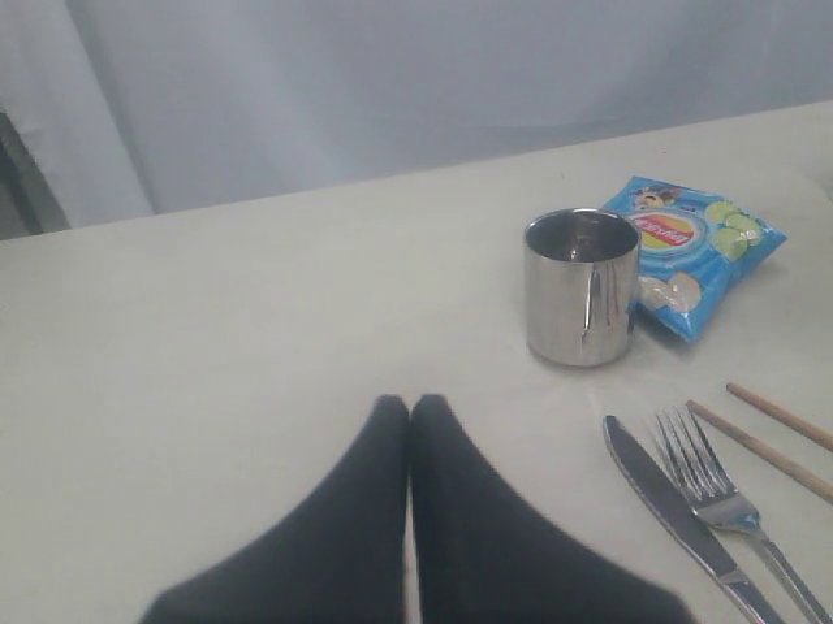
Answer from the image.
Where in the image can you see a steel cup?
(582, 286)
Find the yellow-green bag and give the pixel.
Can't see any yellow-green bag.
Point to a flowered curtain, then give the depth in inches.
No flowered curtain in this image.
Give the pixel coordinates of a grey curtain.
(391, 78)
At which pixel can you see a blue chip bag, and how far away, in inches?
(689, 247), 16 inches
